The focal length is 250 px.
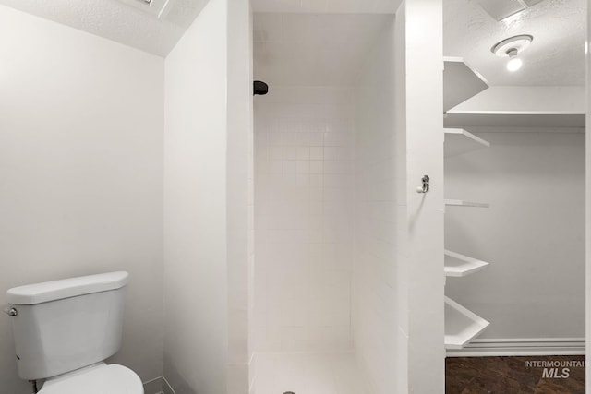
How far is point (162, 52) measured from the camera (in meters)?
1.55

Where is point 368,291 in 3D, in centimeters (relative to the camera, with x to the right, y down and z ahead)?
(46, 59, 156)

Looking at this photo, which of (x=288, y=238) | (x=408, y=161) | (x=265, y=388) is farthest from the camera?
(x=288, y=238)

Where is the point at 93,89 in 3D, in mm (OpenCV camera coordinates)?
(-1125, -597, 1385)

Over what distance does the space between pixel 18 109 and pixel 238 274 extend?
132cm

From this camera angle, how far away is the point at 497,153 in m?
2.08

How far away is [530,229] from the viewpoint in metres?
2.08

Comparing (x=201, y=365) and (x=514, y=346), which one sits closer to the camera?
(x=201, y=365)

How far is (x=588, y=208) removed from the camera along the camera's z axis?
1.65ft

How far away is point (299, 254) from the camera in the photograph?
2.03 meters

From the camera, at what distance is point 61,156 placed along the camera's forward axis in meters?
1.30

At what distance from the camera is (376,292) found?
1407 mm

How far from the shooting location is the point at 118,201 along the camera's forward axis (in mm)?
1458

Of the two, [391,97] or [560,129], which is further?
[560,129]

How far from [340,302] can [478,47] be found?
6.59ft

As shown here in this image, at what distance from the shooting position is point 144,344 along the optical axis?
1.53m

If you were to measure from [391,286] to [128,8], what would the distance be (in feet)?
6.01

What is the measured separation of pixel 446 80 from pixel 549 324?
236 centimetres

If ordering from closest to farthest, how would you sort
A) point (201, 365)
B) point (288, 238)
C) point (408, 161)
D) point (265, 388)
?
point (408, 161) < point (201, 365) < point (265, 388) < point (288, 238)

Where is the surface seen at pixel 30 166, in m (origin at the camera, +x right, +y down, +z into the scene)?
(-1.30, -0.15, 1.21)

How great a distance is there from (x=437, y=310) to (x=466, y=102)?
6.04ft

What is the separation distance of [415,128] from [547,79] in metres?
1.90
